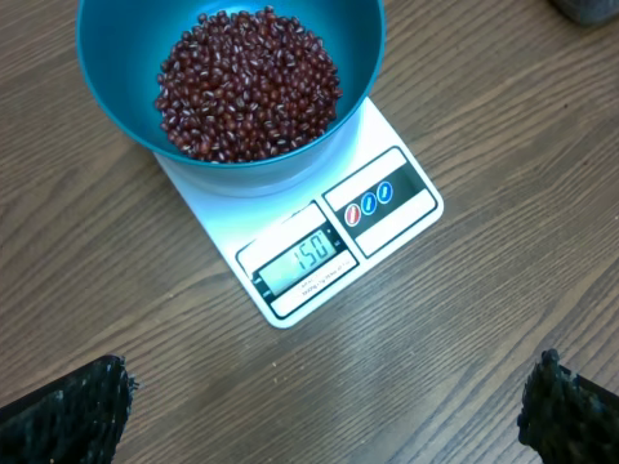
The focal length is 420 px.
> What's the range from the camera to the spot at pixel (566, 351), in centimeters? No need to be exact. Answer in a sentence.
Along the camera's viewing axis, the spot at pixel (566, 351) is 30 cm out.
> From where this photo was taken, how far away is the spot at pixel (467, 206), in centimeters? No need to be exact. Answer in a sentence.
From where the picture was taken, the spot at pixel (467, 206) is about 32 cm away.
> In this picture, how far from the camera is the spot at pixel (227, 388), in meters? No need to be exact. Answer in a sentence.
The distance from the camera to the spot at pixel (227, 388) is 0.29 m.
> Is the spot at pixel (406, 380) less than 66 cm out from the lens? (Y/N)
Y
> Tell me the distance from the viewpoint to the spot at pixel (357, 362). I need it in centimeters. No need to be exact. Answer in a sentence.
The distance from the camera to the spot at pixel (357, 362) is 30 cm.
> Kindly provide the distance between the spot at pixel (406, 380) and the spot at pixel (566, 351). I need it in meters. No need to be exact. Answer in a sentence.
A string stretched from the spot at pixel (406, 380) to the spot at pixel (566, 351) would measure 0.12 m.
